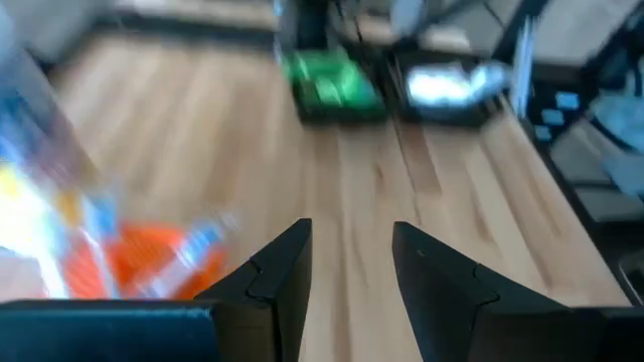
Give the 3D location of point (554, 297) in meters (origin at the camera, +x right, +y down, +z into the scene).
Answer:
(0.249, 0.122, 0.348)

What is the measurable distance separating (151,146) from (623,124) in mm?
2633

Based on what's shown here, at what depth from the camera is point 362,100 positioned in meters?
0.441

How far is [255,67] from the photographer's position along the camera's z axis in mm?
562

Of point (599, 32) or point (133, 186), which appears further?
point (599, 32)

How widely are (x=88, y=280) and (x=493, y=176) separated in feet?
1.576

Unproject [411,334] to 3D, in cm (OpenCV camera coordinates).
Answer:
(8.1, 14.1, 30.4)

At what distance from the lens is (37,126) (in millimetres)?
239

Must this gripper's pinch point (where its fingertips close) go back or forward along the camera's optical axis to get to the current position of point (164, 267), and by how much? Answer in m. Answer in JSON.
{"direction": "forward", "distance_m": 0.142}

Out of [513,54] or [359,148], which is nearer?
[359,148]

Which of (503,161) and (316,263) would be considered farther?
(503,161)

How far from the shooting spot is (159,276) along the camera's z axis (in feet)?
0.806

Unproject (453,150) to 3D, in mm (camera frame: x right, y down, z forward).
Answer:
(193, -50, 488)

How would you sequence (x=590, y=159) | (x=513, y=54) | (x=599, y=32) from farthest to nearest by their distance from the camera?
(x=599, y=32)
(x=590, y=159)
(x=513, y=54)

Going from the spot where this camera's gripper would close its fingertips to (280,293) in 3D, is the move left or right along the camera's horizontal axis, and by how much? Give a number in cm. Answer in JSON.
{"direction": "left", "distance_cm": 1.8}

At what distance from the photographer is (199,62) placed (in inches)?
21.55

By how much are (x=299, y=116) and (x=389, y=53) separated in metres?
0.245

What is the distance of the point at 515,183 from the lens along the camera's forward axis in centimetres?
45.9

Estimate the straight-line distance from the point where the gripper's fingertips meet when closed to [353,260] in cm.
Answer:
24.7

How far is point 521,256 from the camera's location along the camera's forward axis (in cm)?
37.7

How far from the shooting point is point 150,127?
43.5 cm

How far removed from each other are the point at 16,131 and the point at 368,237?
0.316m

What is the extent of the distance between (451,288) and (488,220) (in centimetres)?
38.4

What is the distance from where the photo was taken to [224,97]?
1.634ft

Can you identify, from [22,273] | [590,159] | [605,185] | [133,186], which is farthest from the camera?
[590,159]

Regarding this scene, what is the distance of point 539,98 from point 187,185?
697 millimetres

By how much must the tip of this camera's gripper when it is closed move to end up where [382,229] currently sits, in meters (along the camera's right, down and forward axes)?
(0.057, 0.034, 0.268)
